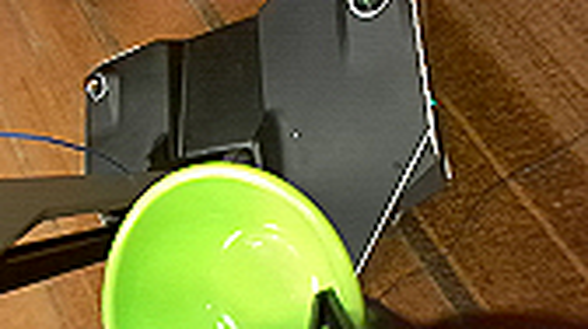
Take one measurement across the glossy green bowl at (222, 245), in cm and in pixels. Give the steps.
Actual span ≈ 10.3 cm
Edges: (113, 245), (344, 245)
Span in pixels = 344 − 113 = 231 px
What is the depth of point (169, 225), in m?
0.15
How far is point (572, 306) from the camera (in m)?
0.60
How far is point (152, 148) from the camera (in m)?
0.56
